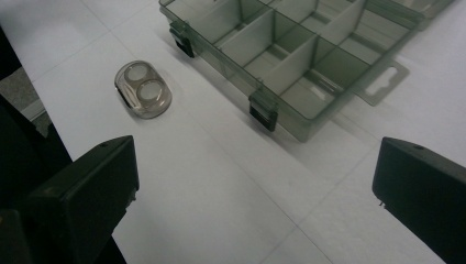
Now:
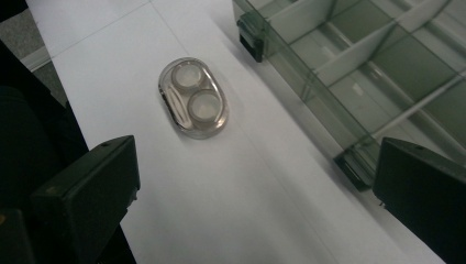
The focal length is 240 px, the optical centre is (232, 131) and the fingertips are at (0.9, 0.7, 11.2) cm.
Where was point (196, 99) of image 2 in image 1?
[143, 87]
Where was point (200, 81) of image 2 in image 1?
[146, 75]
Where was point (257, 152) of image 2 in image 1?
[194, 120]
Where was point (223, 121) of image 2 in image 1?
[165, 100]
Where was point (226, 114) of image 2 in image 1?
[168, 96]
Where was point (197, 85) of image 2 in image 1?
[143, 78]
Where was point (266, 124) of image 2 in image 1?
[201, 100]
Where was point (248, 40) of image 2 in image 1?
[179, 40]
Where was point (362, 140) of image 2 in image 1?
[258, 88]
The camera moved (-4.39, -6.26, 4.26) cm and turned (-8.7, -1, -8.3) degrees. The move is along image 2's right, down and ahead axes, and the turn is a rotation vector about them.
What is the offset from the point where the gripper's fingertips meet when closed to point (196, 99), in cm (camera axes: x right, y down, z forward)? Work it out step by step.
In image 1: (143, 87)
Lens distortion: small
Corrected for the turn = (143, 87) rotated by (8.7, 1, 8.3) degrees = (154, 36)
Shift in y = 36 - 99 = -63 px
Pixels from centre = 36 - 131 = -95 px
Depth = (focal length · move down - pixels from centre · move ahead) / shift = (240 · (-6.26) - (-95) · 4.26) / (-63) = (-1502.4 - (-404.7)) / (-63) = -1097.7 / (-63) = 17.4 cm
Right of the camera = (x - centre x) · depth / focal length = (196 - 232) · 17.4 / 240 = -2.6 cm
Down from the camera = (y - centre y) · depth / focal length = (99 - 131) · 17.4 / 240 = -2.3 cm
Offset = (right, down, depth) - fingertips = (-2.6, -2.3, 17.4) - (0.9, 0.7, 11.2) = (-3.5, -3.0, 6.2) cm
Is that point where the fingertips would close? no
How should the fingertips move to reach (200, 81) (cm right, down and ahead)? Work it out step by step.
In image 1: (146, 75)
Lens distortion: small
Corrected for the turn = (146, 75) rotated by (8.7, 1, 8.3) degrees = (158, 23)
Shift in y = 23 - 81 = -58 px
Pixels from centre = 23 - 131 = -108 px
Depth = (focal length · move down - pixels from centre · move ahead) / shift = (240 · (-6.26) - (-108) · 4.26) / (-58) = (-1502.4 - (-460.08)) / (-58) = -1042.32 / (-58) = 18.0 cm
Right of the camera = (x - centre x) · depth / focal length = (200 - 232) · 18.0 / 240 = -2.4 cm
Down from the camera = (y - centre y) · depth / focal length = (81 - 131) · 18.0 / 240 = -3.8 cm
Offset = (right, down, depth) - fingertips = (-2.4, -3.8, 18.0) - (0.9, 0.7, 11.2) = (-3.3, -4.5, 6.8) cm
Is that point where the fingertips would close? no
